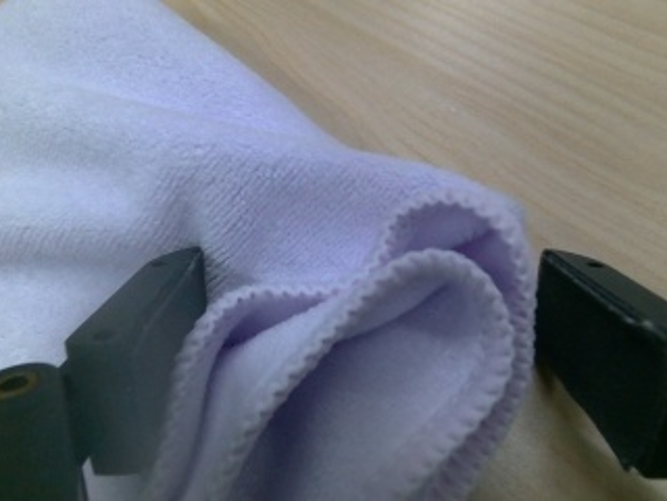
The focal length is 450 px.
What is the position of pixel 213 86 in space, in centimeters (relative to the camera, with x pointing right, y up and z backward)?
(-3.6, 4.9, -13.6)

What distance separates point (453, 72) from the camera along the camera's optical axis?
145 millimetres

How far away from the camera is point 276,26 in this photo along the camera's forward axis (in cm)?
17.1

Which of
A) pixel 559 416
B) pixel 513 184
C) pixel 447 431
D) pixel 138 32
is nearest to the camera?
pixel 447 431

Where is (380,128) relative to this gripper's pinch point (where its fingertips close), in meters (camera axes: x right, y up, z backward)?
(0.007, 0.044, -0.027)

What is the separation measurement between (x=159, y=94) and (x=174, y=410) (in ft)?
0.32

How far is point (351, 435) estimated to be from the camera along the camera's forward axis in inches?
3.25

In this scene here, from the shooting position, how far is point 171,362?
82 mm

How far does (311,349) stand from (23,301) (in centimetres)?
8.2

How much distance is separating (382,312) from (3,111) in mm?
123

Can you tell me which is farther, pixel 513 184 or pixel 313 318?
pixel 513 184

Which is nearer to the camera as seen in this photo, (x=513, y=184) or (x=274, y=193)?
(x=274, y=193)

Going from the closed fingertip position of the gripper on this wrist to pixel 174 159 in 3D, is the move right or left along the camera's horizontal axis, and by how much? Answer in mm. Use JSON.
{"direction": "left", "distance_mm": 43}

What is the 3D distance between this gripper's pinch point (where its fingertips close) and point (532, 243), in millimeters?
44

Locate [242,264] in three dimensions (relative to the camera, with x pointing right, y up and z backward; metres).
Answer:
(-0.020, -0.003, -0.099)

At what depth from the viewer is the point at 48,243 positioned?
11.1 centimetres

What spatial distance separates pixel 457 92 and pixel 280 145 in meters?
0.07

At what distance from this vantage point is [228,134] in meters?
0.10

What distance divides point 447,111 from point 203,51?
8.0cm

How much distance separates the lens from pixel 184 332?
0.287ft

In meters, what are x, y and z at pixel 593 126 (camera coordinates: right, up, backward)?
(0.073, 0.035, -0.128)

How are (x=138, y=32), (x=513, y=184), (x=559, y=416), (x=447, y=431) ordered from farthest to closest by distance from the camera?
(x=138, y=32) → (x=513, y=184) → (x=559, y=416) → (x=447, y=431)

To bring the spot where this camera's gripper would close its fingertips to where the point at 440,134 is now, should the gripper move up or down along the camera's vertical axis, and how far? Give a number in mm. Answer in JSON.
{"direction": "up", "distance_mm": 41}

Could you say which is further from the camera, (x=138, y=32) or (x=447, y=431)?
(x=138, y=32)

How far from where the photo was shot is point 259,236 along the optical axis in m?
0.10

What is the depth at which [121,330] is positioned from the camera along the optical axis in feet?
0.21

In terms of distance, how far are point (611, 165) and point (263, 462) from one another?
113 mm
